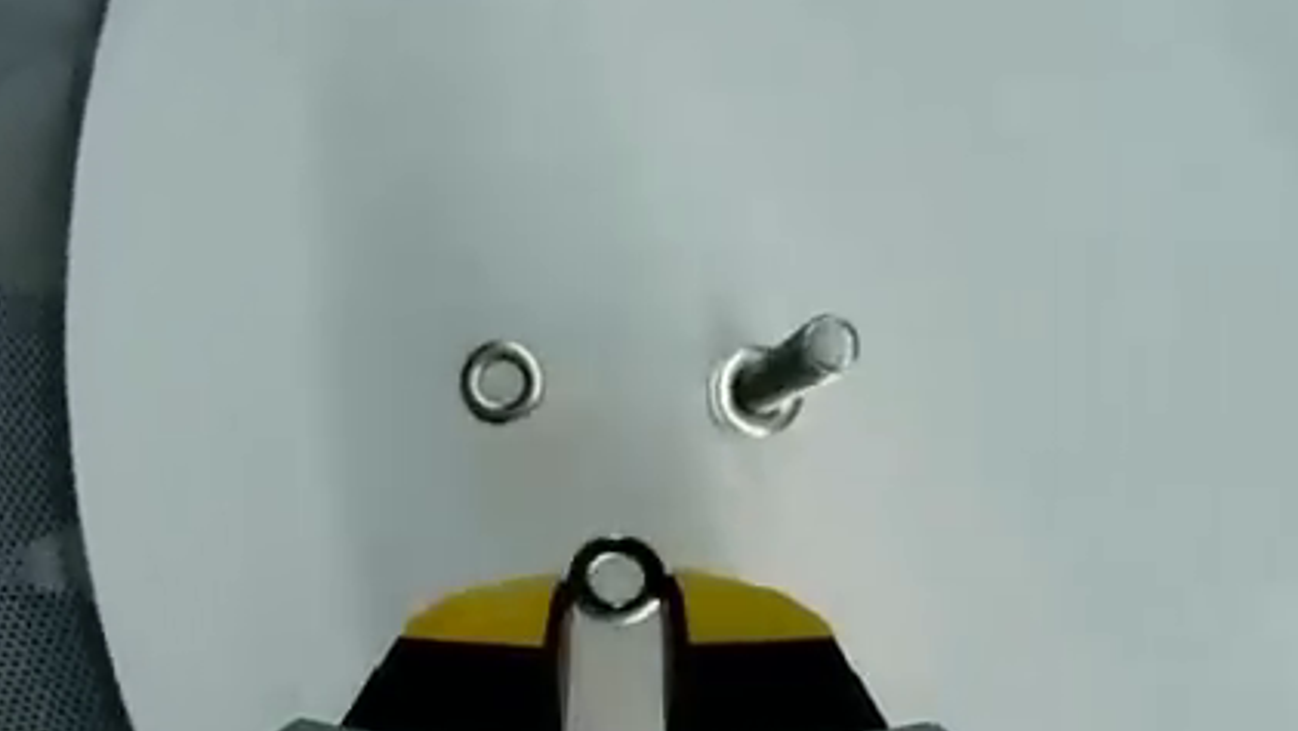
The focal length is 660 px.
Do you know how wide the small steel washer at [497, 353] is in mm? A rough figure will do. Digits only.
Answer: 19
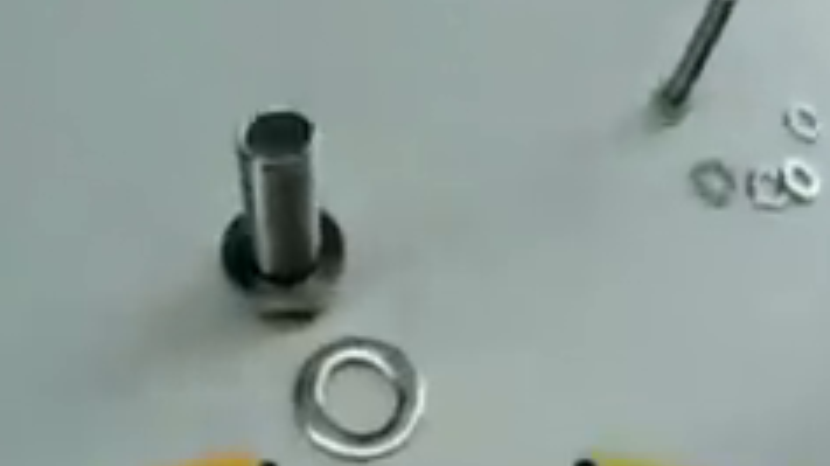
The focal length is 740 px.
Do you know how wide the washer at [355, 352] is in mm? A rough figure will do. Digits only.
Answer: 36
